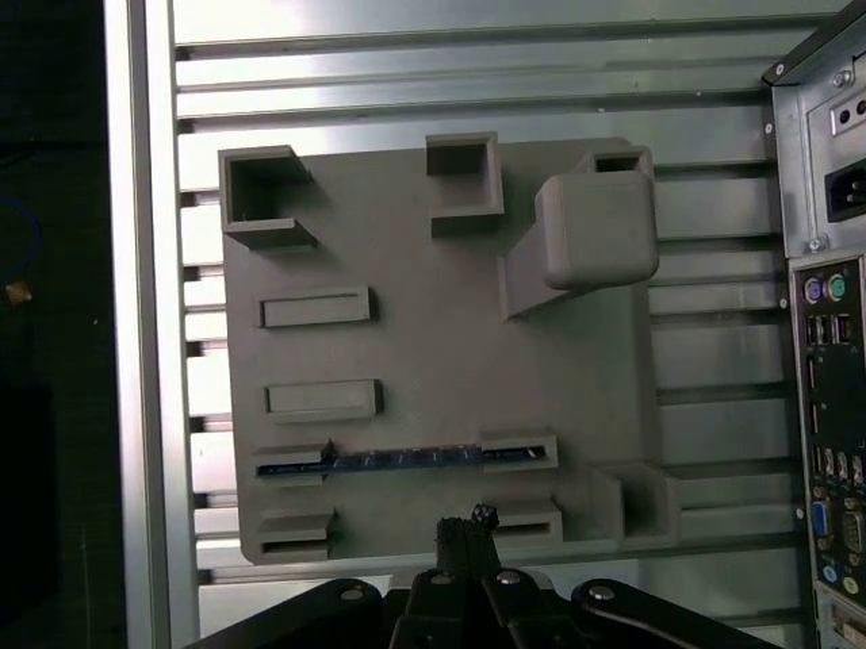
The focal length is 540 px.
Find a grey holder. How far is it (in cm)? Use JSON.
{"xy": [590, 237], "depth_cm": 13.7}
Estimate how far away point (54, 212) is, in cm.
110.4
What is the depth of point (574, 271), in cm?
13.7
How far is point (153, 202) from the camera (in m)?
0.284
